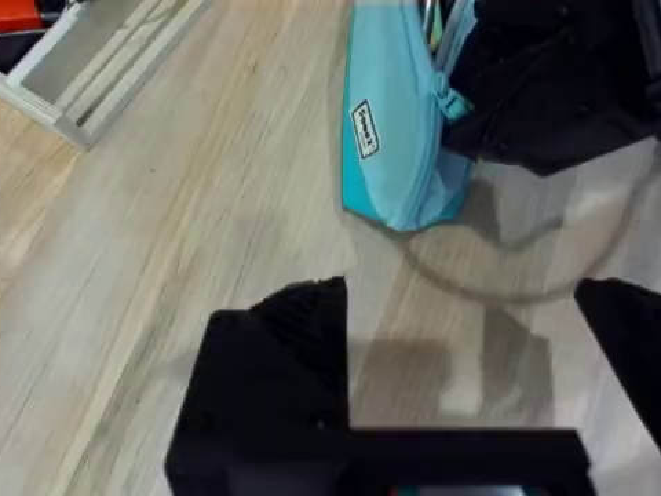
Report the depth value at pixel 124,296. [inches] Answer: 12.7 inches, roughly.
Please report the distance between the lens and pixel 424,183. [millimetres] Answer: Around 270 millimetres.
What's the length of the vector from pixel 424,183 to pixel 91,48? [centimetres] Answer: Best guess: 24.4 centimetres.
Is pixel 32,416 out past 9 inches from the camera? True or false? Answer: true
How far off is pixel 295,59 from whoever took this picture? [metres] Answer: The camera is 0.361 metres from pixel 295,59.
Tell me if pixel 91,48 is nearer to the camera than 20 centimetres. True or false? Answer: false
